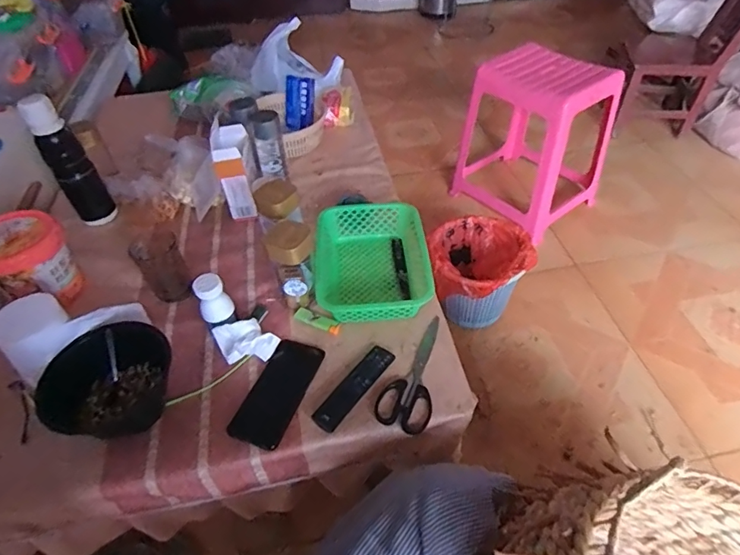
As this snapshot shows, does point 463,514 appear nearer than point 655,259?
Yes

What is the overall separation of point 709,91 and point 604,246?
2.639 feet

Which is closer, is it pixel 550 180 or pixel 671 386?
pixel 671 386

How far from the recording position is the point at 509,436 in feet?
3.43

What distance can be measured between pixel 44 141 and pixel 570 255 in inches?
53.34

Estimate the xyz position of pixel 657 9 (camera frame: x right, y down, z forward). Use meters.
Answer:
(1.120, -1.043, 1.798)

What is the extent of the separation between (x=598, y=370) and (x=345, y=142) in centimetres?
83.4

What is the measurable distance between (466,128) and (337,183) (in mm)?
669

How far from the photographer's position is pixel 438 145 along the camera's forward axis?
183.9 cm

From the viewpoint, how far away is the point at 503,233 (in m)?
1.18

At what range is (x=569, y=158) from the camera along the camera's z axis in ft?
5.69

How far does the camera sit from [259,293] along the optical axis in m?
0.80

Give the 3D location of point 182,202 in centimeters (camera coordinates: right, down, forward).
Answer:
(-38.7, -15.6, 96.1)

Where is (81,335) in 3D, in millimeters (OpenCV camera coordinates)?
(-404, 81, 655)

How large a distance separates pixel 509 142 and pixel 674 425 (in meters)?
1.07

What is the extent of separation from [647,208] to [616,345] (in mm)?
580

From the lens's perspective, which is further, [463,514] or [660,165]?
[660,165]

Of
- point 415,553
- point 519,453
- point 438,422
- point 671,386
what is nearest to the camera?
point 415,553

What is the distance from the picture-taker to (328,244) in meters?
0.85

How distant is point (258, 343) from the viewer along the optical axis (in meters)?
0.70

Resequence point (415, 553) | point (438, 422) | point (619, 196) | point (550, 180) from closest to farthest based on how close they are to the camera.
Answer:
point (415, 553) < point (438, 422) < point (550, 180) < point (619, 196)

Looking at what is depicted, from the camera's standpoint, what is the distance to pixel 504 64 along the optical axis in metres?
1.29

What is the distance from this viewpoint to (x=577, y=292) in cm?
135.3
